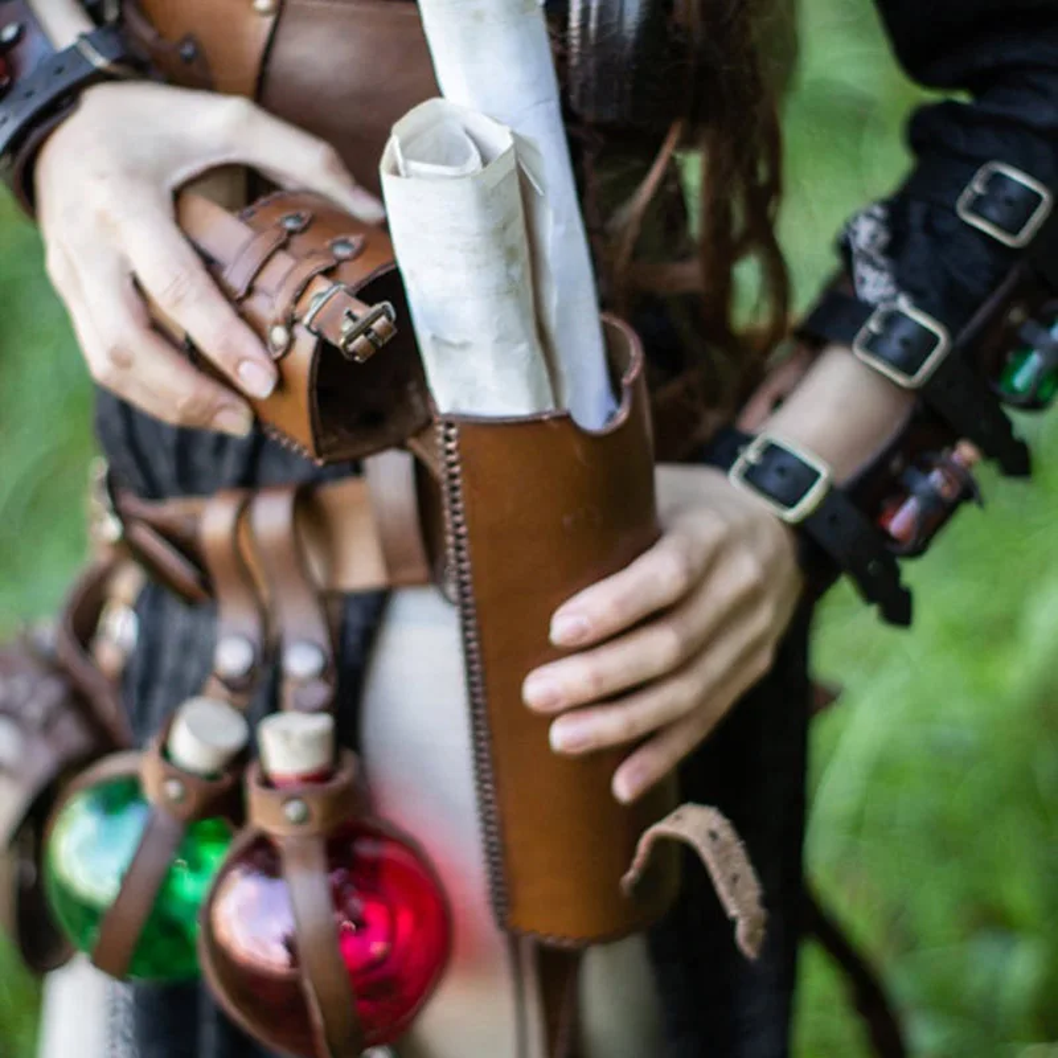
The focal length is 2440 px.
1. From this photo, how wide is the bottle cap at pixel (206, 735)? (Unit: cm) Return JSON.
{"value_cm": 3}
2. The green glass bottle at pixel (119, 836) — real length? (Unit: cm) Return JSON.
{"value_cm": 11}
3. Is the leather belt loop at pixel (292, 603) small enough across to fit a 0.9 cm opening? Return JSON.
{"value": false}
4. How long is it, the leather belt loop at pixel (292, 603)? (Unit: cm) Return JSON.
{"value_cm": 9}
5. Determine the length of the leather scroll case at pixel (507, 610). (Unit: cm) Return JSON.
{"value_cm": 21}
